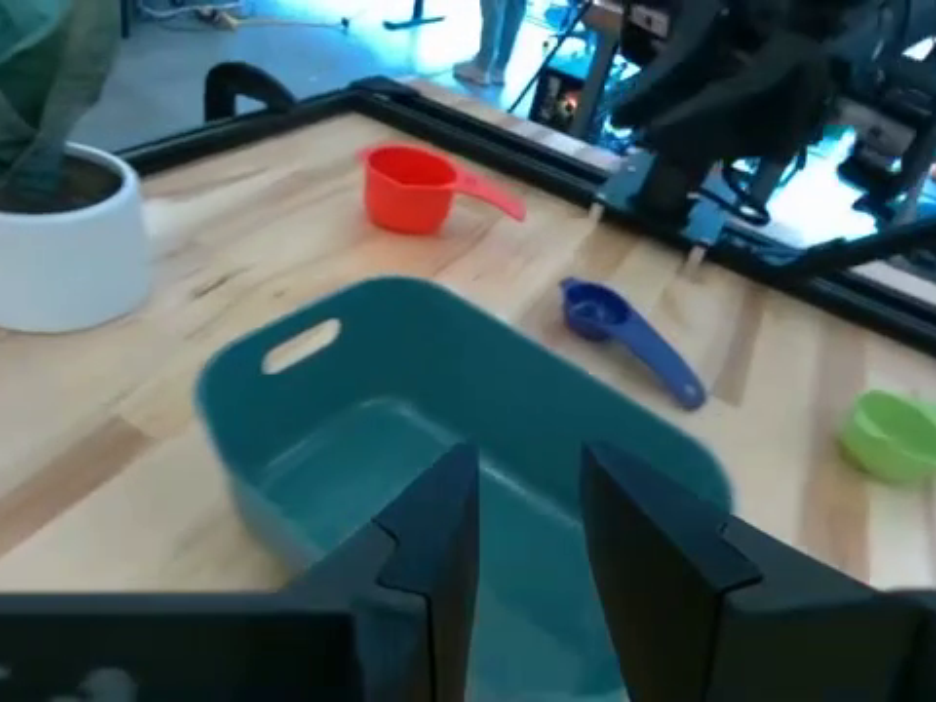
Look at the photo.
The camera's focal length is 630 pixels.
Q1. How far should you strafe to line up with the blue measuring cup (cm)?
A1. Taken left-right from the claw, the blue measuring cup is located 9.3 cm right.

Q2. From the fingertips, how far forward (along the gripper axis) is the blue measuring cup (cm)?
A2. In the pointing direction, the distance still to close between the jaws and the blue measuring cup is 38.4 cm.

